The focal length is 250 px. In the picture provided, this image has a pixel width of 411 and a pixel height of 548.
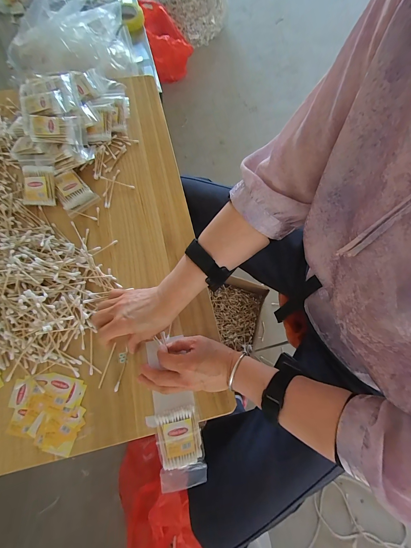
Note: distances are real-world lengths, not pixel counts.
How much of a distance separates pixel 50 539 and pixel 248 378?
2.496 ft

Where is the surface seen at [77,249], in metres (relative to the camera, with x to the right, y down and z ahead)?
(-0.232, -0.045, 0.455)

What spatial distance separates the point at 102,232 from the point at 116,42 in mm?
576

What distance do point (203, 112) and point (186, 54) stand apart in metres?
0.26

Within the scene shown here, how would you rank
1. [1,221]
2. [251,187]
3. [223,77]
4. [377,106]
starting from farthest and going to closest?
[223,77]
[1,221]
[251,187]
[377,106]

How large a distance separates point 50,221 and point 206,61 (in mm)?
1300

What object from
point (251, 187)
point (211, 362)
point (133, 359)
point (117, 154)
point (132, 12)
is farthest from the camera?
point (132, 12)

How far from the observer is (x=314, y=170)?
0.863 feet

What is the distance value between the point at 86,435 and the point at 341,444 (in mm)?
334

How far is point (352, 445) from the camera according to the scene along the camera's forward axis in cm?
24.4

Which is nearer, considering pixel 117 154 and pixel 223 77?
pixel 117 154

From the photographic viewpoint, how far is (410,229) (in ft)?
0.63

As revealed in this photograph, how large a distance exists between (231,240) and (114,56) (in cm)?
68.0

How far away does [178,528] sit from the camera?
0.56 metres

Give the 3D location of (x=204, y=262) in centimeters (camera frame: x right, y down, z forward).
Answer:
(-0.2, -1.6, 33.5)

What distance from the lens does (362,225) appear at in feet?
0.74

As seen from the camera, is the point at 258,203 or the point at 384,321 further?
the point at 258,203

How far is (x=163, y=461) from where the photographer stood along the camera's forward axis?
0.36 meters

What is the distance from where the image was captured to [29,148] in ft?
1.57

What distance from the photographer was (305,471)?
37.4 cm

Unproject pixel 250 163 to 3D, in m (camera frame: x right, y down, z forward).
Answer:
(0.058, -0.143, 0.325)

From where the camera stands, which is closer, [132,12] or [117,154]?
[117,154]

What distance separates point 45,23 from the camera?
0.62 m
